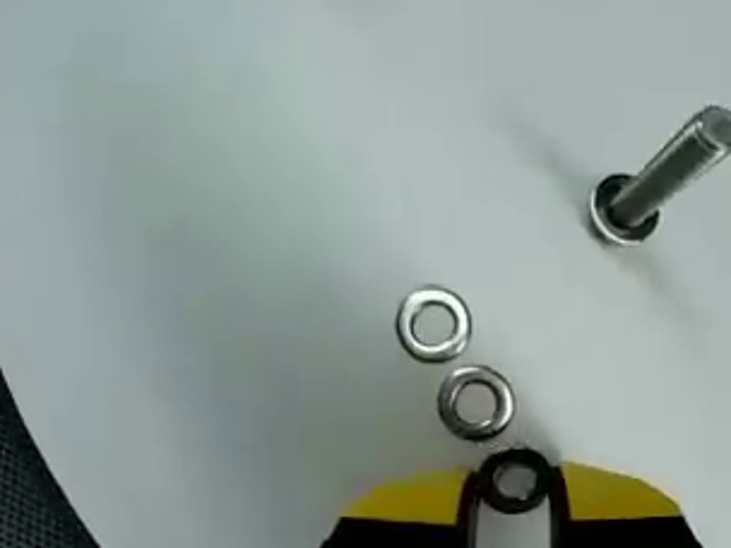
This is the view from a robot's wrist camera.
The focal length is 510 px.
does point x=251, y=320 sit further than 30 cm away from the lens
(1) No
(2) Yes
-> 1
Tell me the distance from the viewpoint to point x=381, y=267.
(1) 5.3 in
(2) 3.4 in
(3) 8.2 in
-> 1
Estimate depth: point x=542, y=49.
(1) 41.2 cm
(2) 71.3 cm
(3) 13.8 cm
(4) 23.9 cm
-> 3
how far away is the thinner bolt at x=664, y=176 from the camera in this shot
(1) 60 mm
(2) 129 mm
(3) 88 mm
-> 3
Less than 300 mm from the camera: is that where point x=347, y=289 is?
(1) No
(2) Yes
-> 2
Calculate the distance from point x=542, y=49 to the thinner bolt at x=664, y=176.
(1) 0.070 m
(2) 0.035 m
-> 1
